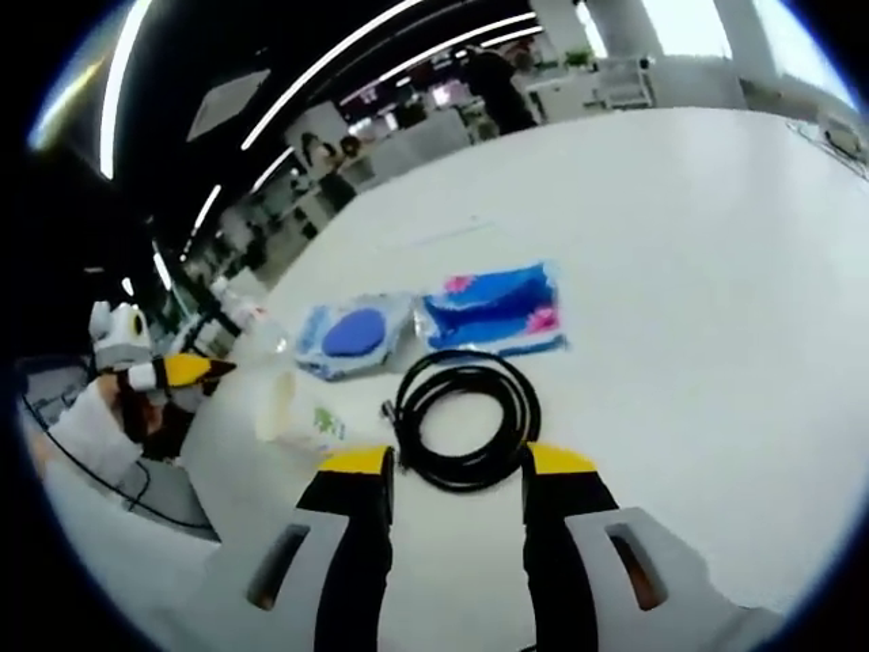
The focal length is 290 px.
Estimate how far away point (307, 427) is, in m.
0.205
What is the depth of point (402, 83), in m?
2.601
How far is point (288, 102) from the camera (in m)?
2.854
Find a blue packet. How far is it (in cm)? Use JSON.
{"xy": [503, 313], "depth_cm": 26.2}
